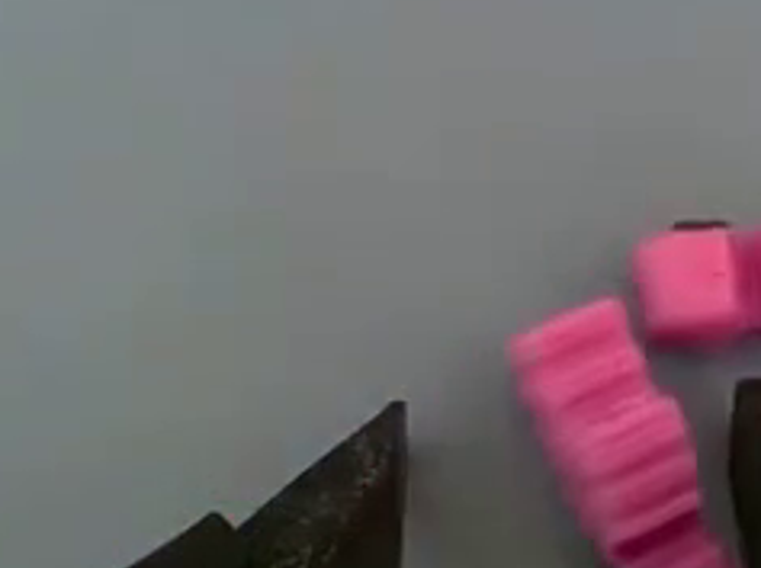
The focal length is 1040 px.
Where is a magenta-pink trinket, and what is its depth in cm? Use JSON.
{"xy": [627, 466], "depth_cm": 9.6}
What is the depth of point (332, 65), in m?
0.120
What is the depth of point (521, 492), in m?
0.107
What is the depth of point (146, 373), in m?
0.109
